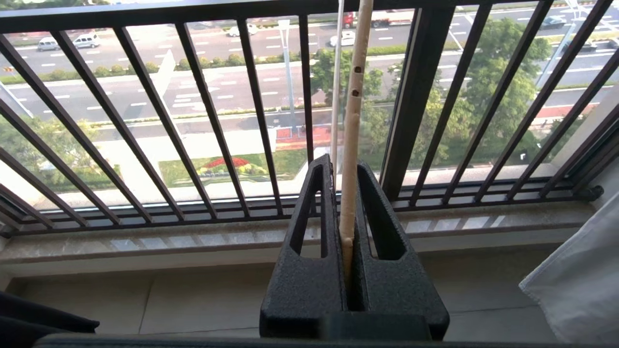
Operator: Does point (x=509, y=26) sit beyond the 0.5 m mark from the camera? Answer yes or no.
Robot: Yes
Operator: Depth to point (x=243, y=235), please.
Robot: 1.270 m
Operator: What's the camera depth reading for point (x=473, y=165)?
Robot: 1.153 m
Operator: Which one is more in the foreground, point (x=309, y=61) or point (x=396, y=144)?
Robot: Point (x=309, y=61)
